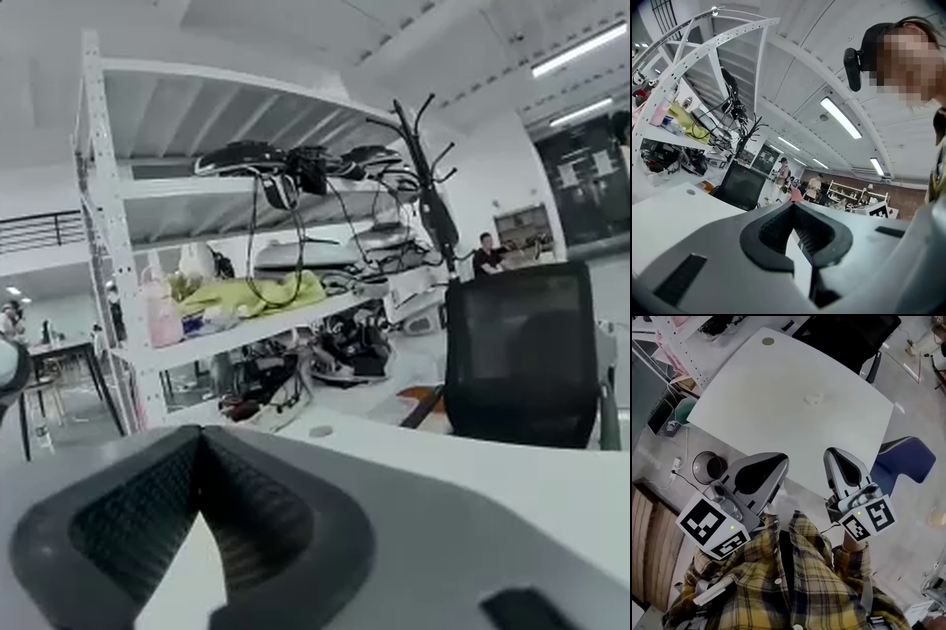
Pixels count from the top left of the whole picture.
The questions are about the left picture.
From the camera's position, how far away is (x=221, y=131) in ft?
3.845

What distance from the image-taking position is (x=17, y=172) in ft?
11.707

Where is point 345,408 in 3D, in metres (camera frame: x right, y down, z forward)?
(0.119, 0.337, 1.118)

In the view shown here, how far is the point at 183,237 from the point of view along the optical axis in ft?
4.095

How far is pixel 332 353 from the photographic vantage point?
1.444 meters

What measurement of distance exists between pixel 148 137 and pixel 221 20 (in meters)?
1.270

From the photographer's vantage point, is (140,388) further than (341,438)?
No

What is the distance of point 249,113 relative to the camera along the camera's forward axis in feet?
3.632

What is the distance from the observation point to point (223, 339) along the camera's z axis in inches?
29.02

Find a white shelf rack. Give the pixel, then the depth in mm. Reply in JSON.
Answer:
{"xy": [214, 343], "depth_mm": 717}

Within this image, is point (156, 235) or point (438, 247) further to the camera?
point (438, 247)

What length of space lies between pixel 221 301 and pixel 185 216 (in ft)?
1.160

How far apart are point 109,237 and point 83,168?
0.778m

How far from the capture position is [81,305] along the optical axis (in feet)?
18.056

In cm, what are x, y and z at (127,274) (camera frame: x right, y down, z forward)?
(-41.4, -8.6, 56.6)

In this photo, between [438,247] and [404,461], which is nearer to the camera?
[404,461]

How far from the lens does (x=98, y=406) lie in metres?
2.349

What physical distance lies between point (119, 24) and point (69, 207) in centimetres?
552.6
